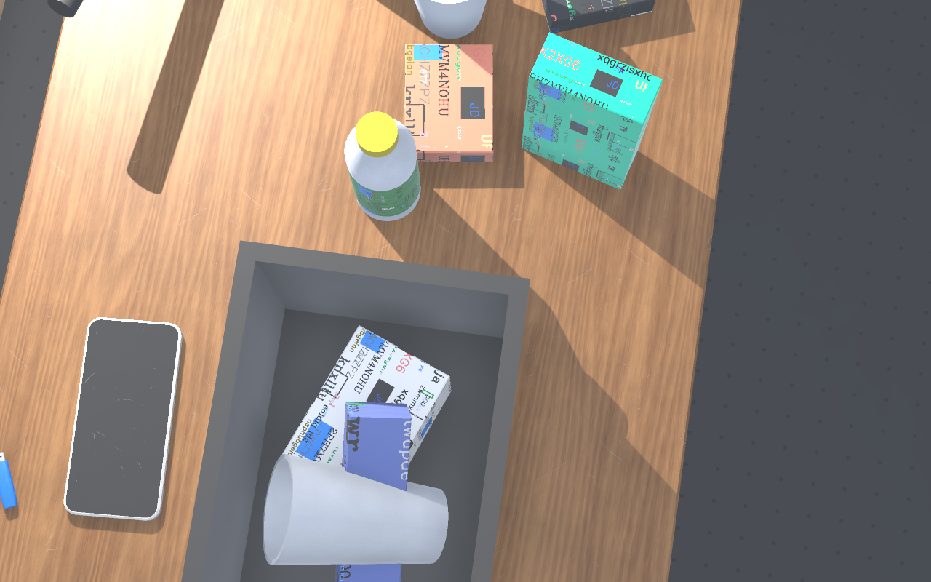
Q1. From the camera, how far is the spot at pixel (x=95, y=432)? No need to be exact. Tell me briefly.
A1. I'd estimate 117 cm.

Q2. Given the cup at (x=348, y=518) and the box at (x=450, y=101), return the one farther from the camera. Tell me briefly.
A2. The more distant is the box.

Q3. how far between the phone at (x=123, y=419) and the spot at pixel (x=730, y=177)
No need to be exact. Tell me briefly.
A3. 99 cm or so.

